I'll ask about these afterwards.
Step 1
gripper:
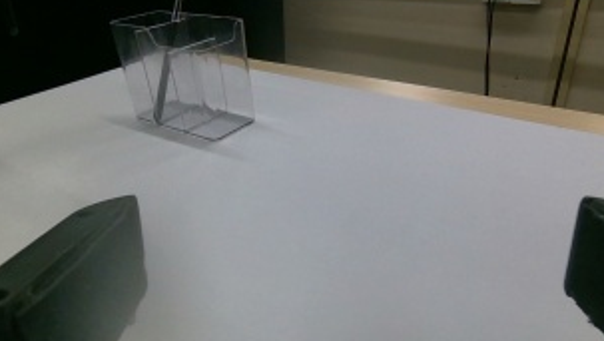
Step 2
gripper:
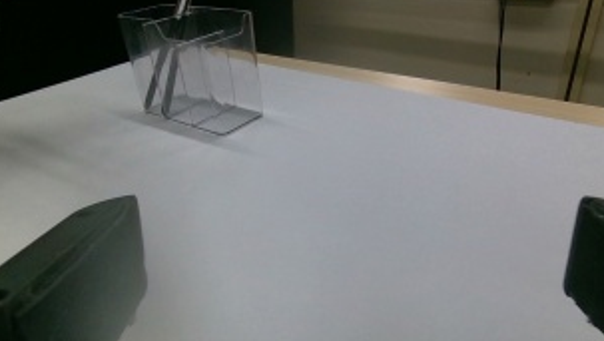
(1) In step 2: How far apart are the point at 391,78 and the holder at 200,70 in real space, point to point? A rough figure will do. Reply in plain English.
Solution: 28cm
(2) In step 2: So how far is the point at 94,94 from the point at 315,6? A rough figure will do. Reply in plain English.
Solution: approx 136cm
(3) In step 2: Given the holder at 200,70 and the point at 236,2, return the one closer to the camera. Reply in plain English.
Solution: The holder at 200,70, I think.
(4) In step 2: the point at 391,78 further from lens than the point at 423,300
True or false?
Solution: true
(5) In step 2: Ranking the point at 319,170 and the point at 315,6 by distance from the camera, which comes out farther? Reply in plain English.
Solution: The point at 315,6 is farther.
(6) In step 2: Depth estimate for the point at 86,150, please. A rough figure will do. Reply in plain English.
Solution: Close to 40cm.
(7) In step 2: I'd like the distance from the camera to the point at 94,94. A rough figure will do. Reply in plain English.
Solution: About 53cm.
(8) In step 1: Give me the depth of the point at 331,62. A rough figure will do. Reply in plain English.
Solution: About 179cm.
